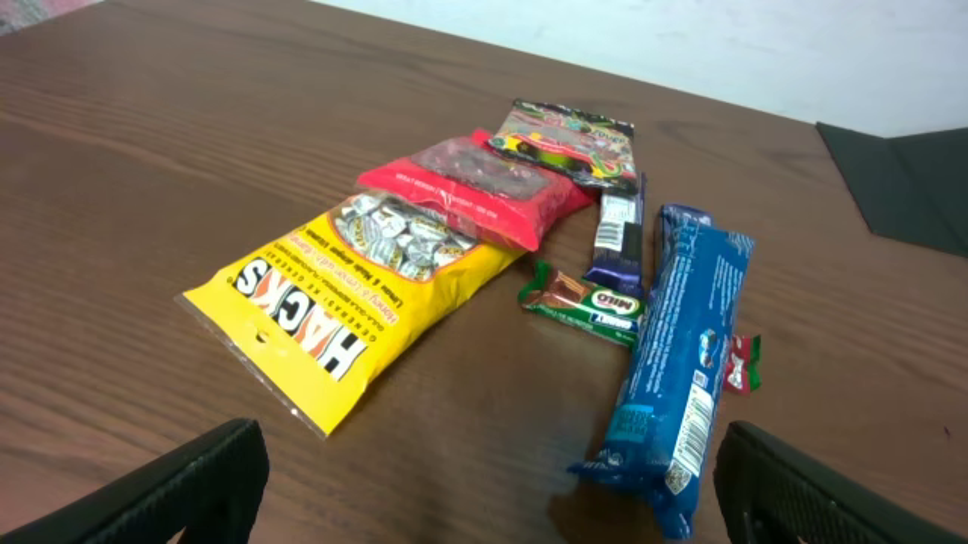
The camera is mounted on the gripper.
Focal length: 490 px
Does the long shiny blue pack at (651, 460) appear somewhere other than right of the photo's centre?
no
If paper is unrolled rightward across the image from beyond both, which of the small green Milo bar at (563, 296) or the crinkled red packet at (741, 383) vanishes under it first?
the small green Milo bar
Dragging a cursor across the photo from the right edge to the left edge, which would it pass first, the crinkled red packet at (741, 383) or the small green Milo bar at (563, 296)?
the crinkled red packet
